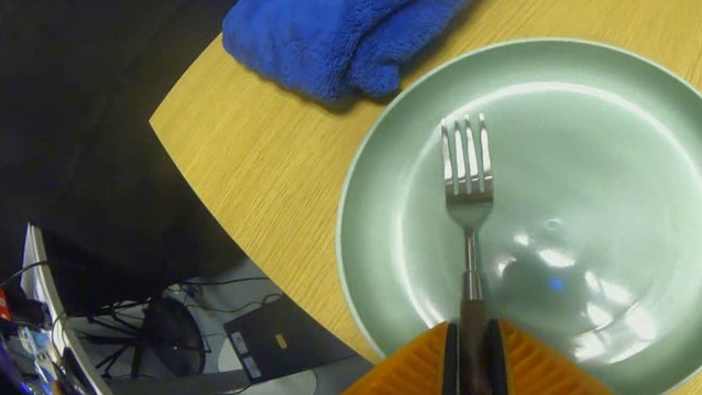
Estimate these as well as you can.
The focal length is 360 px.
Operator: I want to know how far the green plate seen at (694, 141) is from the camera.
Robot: About 11.5 cm.
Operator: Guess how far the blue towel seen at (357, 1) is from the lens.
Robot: About 17.8 cm.
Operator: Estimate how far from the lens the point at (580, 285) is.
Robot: About 13.3 cm.
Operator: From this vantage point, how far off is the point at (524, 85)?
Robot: About 16.9 cm.
